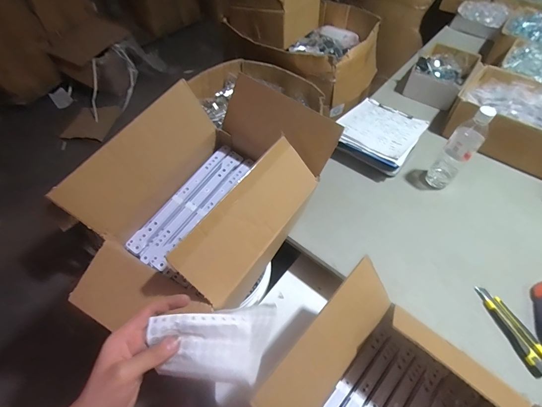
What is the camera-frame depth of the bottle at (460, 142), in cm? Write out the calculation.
Edges: (491, 106), (431, 186)
Actual size across the line of sight ≈ 24.4 cm
Size in pixels = √((491 − 431)² + (186 − 106)²) = 100 px
Focal length ≈ 290 px
Distance from the camera = focal length × actual size ÷ size in pixels = 290 × 24.4 ÷ 100 = 70.8 cm
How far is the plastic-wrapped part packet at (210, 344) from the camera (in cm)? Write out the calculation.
Edges: (145, 334), (274, 322)
Actual size across the line of sight ≈ 15.6 cm
Size in pixels = √((274 − 145)² + (334 − 322)²) = 130 px
Distance from the camera = focal length × actual size ÷ size in pixels = 290 × 15.6 ÷ 130 = 34.8 cm
